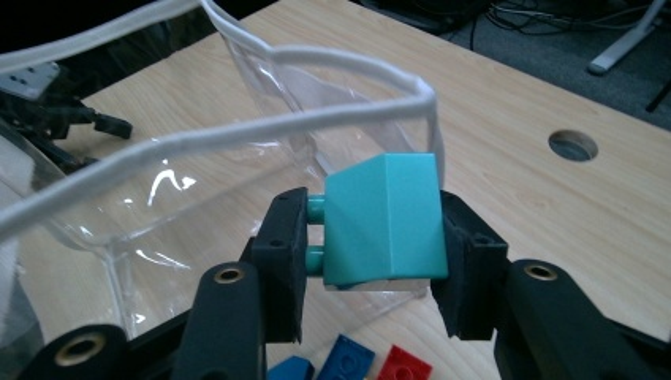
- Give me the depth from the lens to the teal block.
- 86 mm
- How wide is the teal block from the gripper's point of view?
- 32 mm
